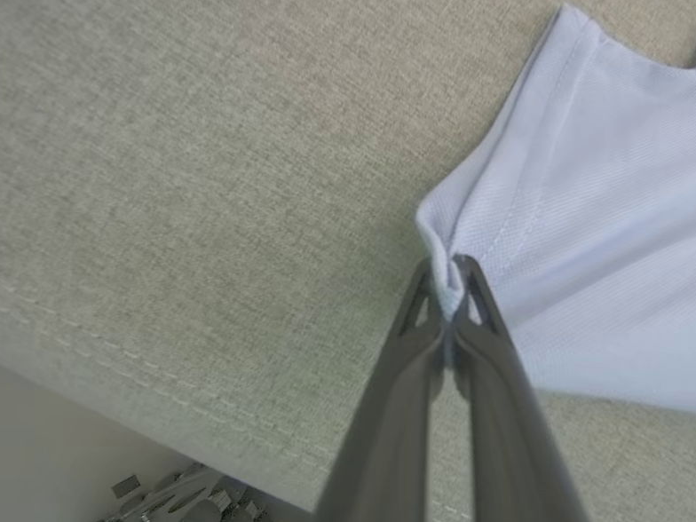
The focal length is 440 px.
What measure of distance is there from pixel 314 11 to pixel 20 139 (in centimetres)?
9.1

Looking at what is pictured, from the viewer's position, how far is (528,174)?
13.8cm

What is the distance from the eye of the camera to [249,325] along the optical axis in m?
0.139

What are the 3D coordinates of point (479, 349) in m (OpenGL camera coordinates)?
(0.023, -0.016, -0.074)

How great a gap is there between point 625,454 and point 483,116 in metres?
0.137

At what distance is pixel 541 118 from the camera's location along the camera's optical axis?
0.468ft

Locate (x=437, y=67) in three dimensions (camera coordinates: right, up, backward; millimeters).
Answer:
(30, 67, -143)

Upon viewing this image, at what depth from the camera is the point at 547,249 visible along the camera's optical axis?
13.7cm

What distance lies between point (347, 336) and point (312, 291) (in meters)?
0.018

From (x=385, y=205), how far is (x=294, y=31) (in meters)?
0.062

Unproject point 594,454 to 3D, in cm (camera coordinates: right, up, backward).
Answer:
(9.0, -7.2, -14.8)

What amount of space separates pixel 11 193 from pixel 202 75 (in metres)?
0.061

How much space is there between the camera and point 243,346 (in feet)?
0.459

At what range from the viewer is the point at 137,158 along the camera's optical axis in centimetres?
13.4

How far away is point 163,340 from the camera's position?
0.456 ft

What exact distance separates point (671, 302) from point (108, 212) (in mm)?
185

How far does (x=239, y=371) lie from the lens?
0.463ft

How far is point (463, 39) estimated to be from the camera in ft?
0.474

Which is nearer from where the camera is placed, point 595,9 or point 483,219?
point 483,219
